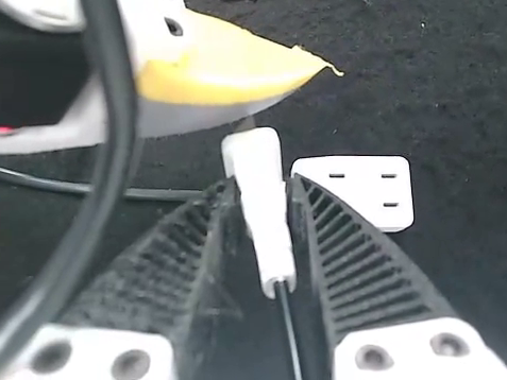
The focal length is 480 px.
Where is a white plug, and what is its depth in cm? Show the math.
Position in the image: (252, 153)
Edges: (248, 130), (274, 285)
Size in the image = sqrt((274 - 248)^2 + (285 - 130)^2) = 157 px
Real size: about 3.8 cm
Distance from the camera = focal length * real size / size in the image = 480 * 3.8 / 157 = 11.6 cm
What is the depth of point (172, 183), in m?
0.21
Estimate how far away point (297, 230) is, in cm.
11.6
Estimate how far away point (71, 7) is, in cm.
7.3
